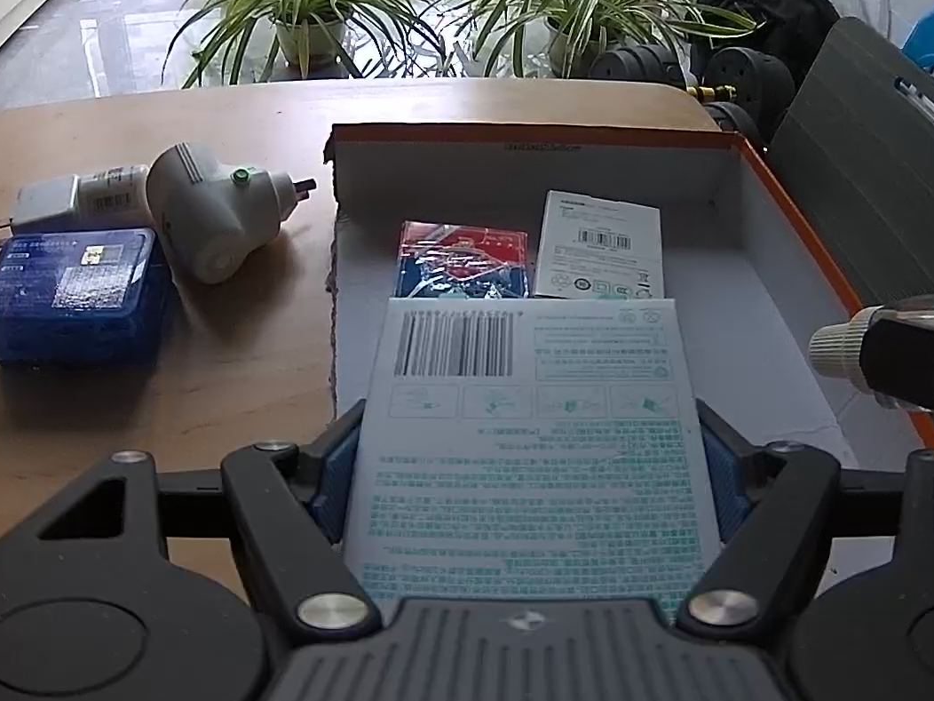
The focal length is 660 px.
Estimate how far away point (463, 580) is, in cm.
10.4
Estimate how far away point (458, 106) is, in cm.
43.9
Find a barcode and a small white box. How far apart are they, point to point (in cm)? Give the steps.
Barcode: pixel (456, 344), depth ≈ 14.0 cm
Small white box: pixel (602, 244), depth ≈ 30.7 cm
Offset across the image ≈ 5.5 cm
Depth offset = 30.7 - 14.0 = 16.7 cm
Distance = √(offset across the image² + depth offset²) = √(5.5² + 16.7²) = 17.6 cm
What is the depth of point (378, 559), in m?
0.105
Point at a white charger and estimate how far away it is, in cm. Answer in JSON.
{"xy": [78, 198], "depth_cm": 28.0}
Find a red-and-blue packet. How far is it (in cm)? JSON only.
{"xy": [462, 262], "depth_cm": 29.5}
